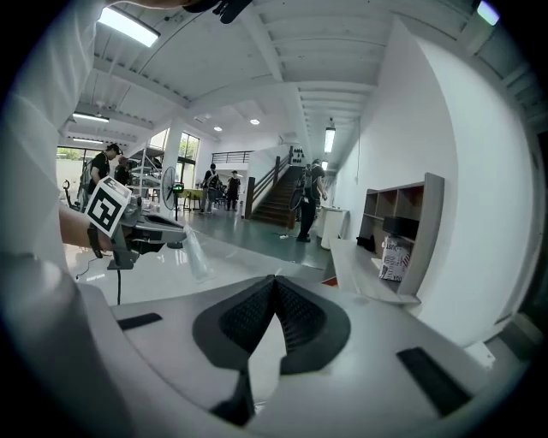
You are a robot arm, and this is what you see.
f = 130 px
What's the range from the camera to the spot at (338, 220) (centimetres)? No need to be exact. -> 219 centimetres or so.
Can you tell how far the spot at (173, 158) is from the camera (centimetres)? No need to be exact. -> About 230 centimetres.
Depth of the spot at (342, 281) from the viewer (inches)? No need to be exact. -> It's about 23 inches away.
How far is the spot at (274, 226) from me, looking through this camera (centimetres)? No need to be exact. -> It's 362 centimetres away.
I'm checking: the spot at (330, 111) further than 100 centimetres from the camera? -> yes
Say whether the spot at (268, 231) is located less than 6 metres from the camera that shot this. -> yes
